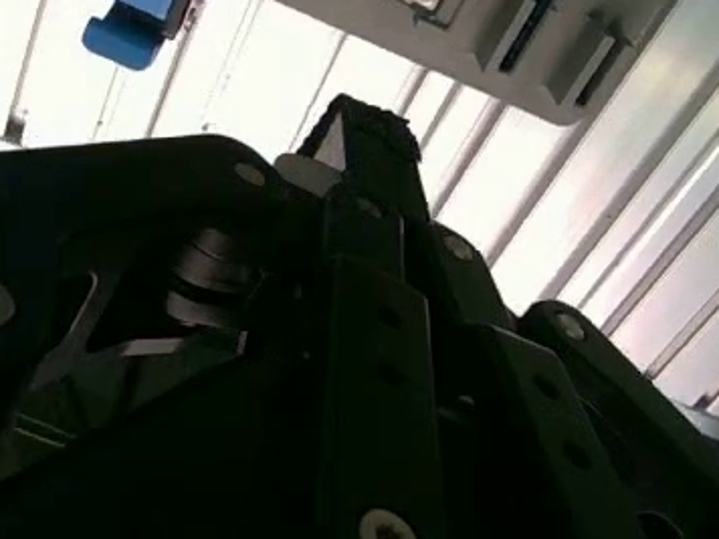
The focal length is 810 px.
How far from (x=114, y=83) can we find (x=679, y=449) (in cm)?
31.3

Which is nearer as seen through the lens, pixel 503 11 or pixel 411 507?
pixel 411 507

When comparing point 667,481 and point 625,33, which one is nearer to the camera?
point 667,481

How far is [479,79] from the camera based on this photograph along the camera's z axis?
34.7 centimetres

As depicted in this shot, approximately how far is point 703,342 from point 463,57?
219 mm

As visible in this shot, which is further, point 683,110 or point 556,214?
point 556,214

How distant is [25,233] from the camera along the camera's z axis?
0.267 feet

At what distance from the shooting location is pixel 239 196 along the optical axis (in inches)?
4.17

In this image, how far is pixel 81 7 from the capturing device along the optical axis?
33.5cm

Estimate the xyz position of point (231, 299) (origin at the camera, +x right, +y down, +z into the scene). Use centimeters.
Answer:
(-1.8, 0.4, 11.1)

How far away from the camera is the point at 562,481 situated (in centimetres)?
8.2

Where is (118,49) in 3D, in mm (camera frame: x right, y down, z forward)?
(-56, -51, 179)

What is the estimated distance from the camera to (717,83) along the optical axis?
1.177 feet

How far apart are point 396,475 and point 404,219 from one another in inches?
2.54

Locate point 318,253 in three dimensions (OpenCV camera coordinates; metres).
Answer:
(-0.006, -0.002, 0.107)

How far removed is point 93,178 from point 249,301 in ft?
0.095

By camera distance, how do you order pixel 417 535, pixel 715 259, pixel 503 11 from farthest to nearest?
pixel 715 259
pixel 503 11
pixel 417 535

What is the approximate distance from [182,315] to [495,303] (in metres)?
0.045

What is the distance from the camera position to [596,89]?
0.328 m

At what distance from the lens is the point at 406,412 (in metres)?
0.081

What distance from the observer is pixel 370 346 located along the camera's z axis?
0.088 meters

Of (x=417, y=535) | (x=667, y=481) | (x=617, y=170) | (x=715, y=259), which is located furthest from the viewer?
(x=715, y=259)
